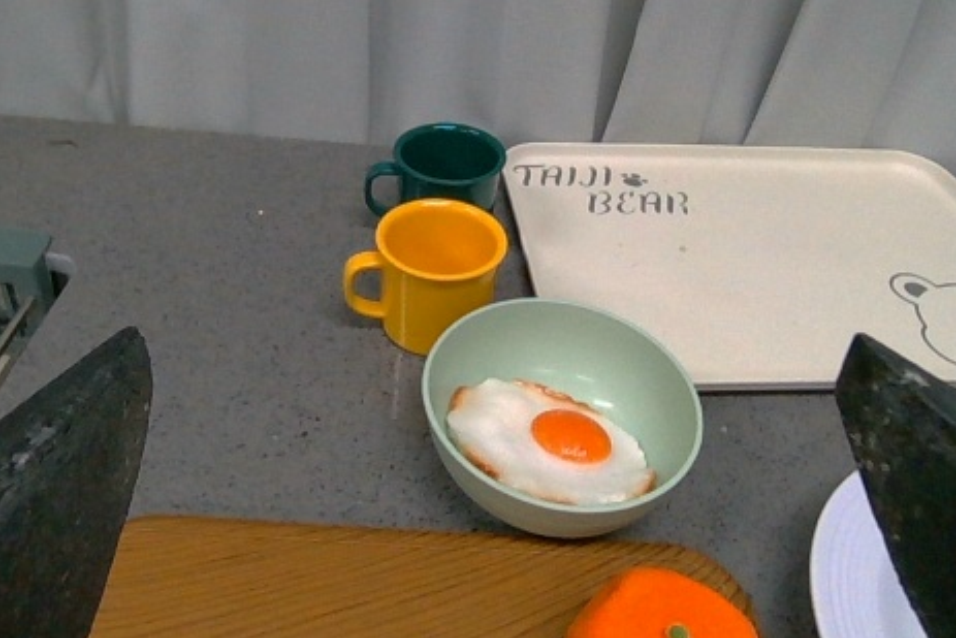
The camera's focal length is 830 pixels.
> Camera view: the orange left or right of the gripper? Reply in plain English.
Right, that's it.
